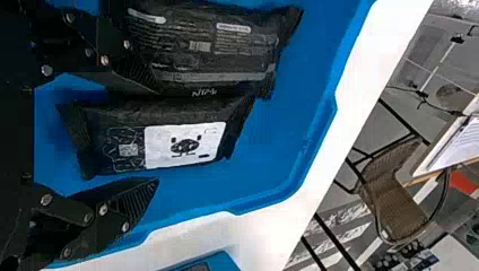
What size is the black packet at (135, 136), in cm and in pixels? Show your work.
Physical size ≈ 13.8 cm
Edge pixels: (74, 141), (242, 128)
Size in the image = √((242 − 74)² + (141 − 128)²) = 169 px
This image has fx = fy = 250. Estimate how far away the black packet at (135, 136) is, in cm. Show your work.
Distance = focal length × physical size / size in the image = 250 × 13.8 / 169 = 20.4 cm
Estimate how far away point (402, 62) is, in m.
0.972
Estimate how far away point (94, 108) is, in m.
0.173
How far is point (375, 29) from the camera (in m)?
0.280
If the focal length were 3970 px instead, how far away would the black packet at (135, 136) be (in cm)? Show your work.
Distance = focal length × physical size / size in the image = 3970 × 13.8 / 169 = 324.2 cm
